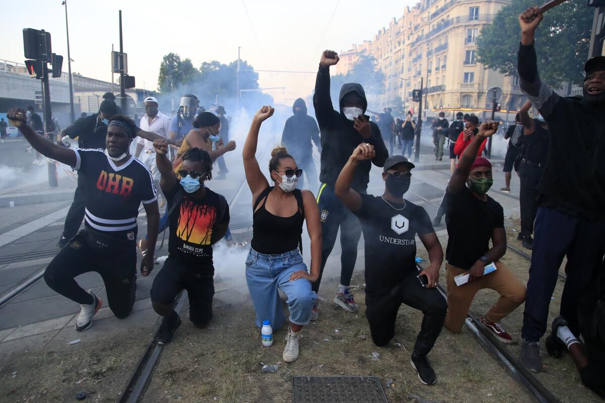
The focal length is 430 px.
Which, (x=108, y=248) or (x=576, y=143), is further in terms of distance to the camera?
(x=108, y=248)

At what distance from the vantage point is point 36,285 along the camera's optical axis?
4.50m

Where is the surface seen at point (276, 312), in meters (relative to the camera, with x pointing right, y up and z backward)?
(-0.22, -0.91, -3.53)

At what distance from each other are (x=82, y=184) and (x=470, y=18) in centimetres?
5837

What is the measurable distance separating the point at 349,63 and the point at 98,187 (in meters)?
34.6

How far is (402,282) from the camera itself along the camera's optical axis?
326 centimetres

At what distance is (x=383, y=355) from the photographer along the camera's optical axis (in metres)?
3.29

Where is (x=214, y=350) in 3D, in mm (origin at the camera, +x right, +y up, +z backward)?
(-686, -1156, -3309)

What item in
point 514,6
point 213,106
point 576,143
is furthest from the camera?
point 514,6

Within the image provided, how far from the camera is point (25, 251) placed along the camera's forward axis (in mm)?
5676

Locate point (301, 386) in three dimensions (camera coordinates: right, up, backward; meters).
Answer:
(-0.01, -1.25, -2.89)

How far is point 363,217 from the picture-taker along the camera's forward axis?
3.32 m

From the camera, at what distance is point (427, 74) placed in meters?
62.2

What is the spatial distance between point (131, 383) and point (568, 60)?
94.7 ft

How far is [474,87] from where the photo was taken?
54.5m

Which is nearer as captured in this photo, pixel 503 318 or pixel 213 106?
pixel 503 318

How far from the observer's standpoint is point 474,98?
2147 inches

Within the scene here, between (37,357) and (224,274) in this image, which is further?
(224,274)

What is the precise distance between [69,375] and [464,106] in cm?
5879

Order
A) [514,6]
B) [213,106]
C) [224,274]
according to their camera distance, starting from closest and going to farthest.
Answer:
[224,274] < [213,106] < [514,6]

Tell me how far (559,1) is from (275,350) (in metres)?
3.13

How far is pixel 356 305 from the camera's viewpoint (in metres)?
4.02

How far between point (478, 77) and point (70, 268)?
5831 cm
